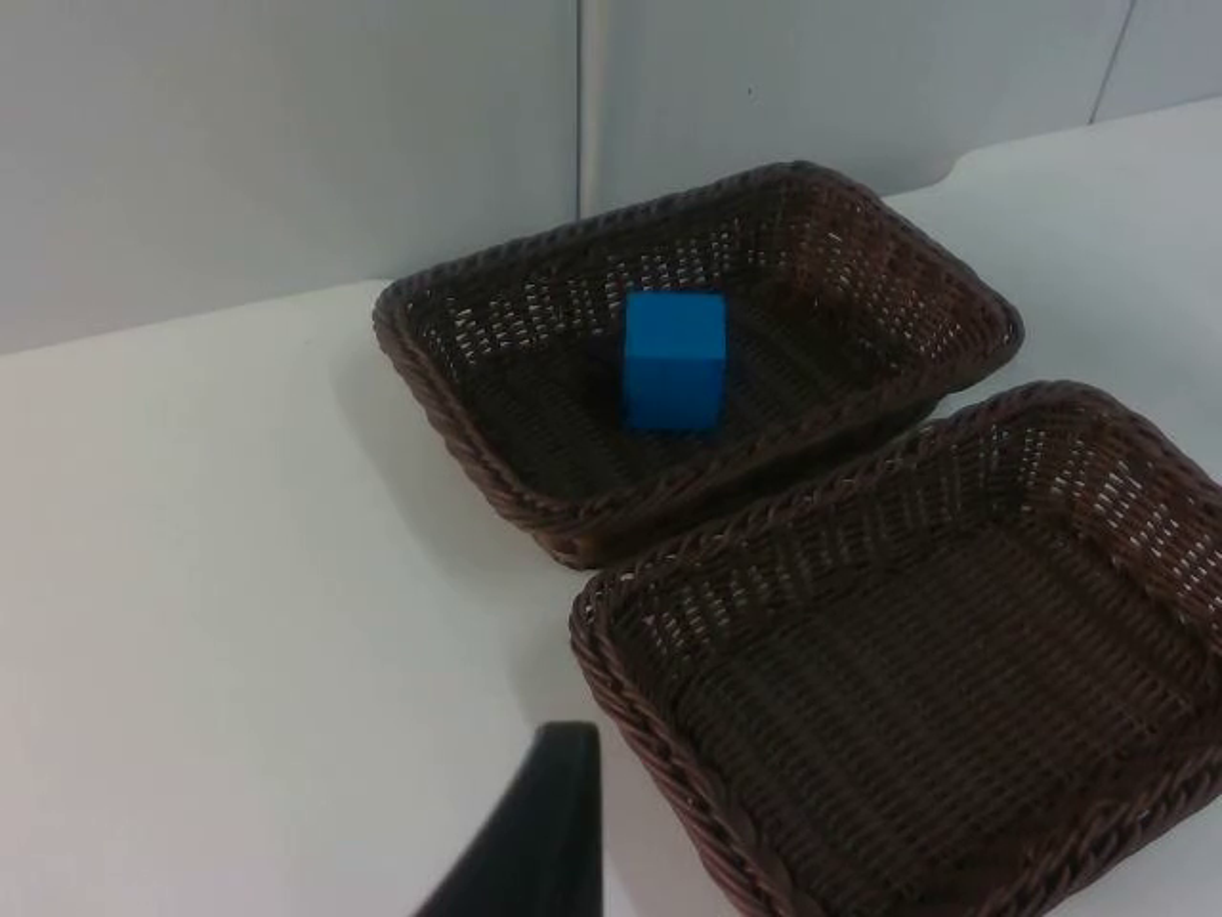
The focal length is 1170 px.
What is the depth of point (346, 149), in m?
0.632
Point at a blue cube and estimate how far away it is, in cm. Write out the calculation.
Position in the image: (676, 329)
Edge pixels: (674, 293), (674, 430)
Apparent size = 430 - 293 = 137 px
Real size ~ 6.9 cm
Distance from the camera = focal length * real size / apparent size = 1170 * 6.9 / 137 = 58.9 cm
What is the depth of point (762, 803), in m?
0.461
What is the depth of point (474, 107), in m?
0.645
